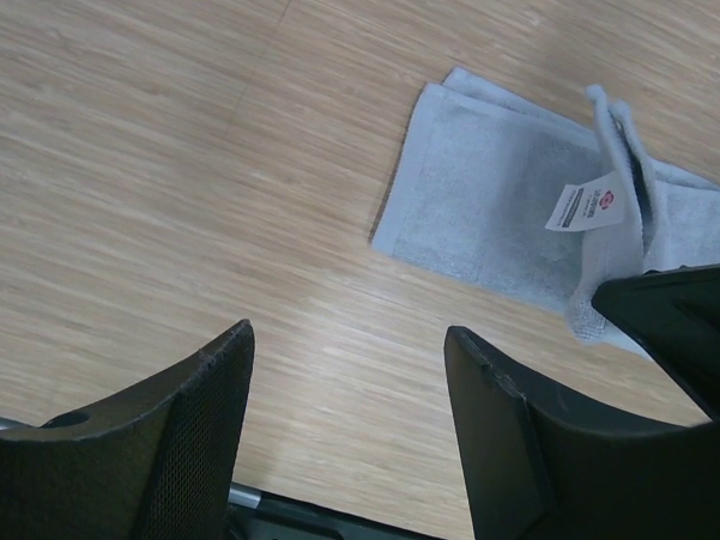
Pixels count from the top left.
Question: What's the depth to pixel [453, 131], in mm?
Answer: 316

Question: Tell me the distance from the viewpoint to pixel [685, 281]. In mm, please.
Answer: 170

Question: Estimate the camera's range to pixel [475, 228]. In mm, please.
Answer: 326

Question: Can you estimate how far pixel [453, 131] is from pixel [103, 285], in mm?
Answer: 256

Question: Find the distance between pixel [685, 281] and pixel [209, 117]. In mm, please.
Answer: 276

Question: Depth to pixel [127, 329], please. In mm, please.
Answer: 319

